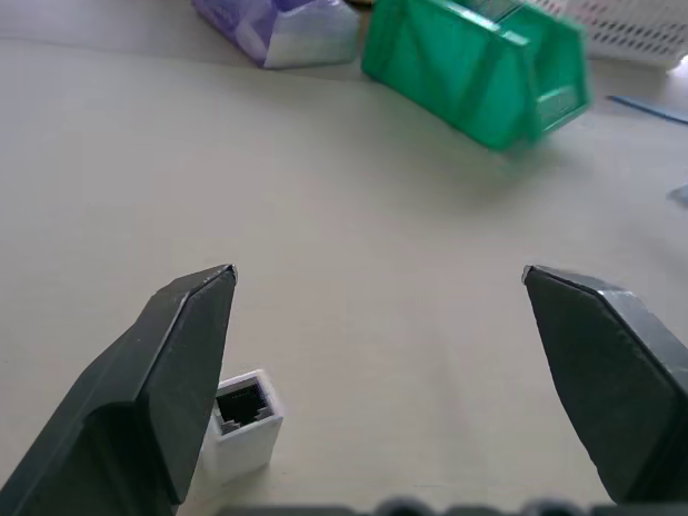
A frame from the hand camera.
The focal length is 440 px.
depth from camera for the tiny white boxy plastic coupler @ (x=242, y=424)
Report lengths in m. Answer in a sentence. Along the camera's viewing axis, the tiny white boxy plastic coupler @ (x=242, y=424) is 0.13 m out.
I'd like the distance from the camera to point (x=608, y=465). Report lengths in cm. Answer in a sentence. Point (x=608, y=465) lies at roughly 7 cm from the camera.
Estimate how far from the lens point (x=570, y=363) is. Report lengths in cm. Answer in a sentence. The camera is separated from point (x=570, y=363) by 8 cm.
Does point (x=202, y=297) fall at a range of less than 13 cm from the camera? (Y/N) Y
